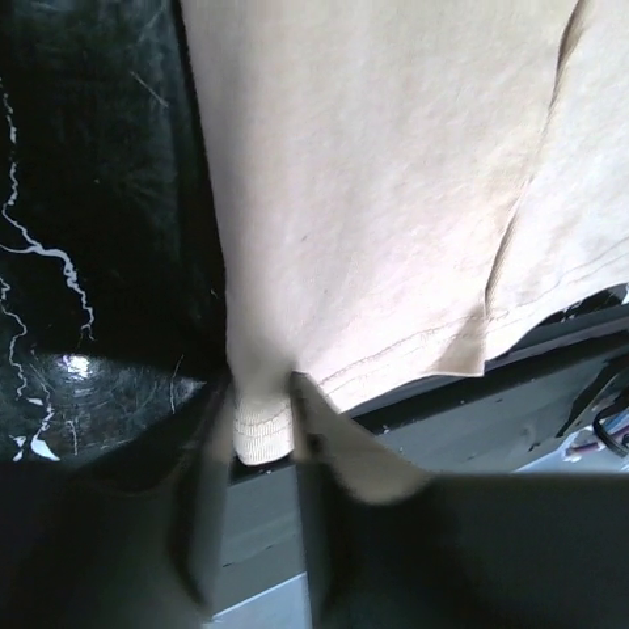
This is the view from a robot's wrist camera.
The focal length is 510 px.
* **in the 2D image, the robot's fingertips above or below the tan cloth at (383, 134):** below
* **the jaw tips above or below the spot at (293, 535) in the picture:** above
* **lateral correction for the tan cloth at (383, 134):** right
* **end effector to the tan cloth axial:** 24 mm
